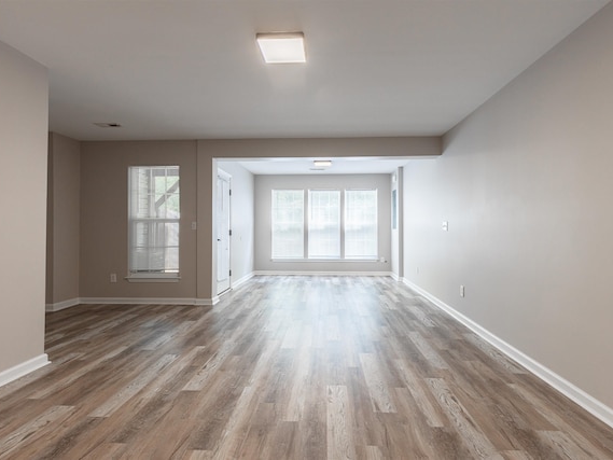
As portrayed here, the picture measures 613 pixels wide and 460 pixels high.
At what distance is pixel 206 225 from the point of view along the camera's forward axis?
5.73 metres

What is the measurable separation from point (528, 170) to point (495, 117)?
2.90 ft

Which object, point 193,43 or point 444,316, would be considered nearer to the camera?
point 193,43

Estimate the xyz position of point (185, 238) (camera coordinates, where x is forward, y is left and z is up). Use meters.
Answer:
(5.79, 1.83, -0.13)

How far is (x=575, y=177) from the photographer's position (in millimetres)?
2489

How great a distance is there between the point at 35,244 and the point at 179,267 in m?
2.79

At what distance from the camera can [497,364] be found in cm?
313

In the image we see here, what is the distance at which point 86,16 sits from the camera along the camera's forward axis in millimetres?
2432

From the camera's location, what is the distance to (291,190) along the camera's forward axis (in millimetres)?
9490

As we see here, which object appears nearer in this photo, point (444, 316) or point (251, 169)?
point (444, 316)

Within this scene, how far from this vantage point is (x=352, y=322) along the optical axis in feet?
14.9

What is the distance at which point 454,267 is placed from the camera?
4.88m

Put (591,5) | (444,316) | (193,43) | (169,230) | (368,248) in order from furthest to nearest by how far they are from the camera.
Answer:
(368,248) > (169,230) > (444,316) > (193,43) > (591,5)

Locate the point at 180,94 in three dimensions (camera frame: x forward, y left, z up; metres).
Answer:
(3.79, 1.25, 1.35)

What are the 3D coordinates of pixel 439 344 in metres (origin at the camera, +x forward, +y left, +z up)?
(3.70, -1.29, -1.11)

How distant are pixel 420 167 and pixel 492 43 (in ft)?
13.0

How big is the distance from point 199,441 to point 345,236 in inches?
299

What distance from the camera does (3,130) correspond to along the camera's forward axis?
2.77 meters

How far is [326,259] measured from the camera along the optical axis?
9.42 meters

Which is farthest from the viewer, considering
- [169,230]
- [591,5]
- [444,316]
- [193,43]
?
[169,230]

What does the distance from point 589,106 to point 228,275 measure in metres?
6.01

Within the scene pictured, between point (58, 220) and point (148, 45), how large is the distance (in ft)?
12.5

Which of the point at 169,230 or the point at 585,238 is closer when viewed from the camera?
the point at 585,238
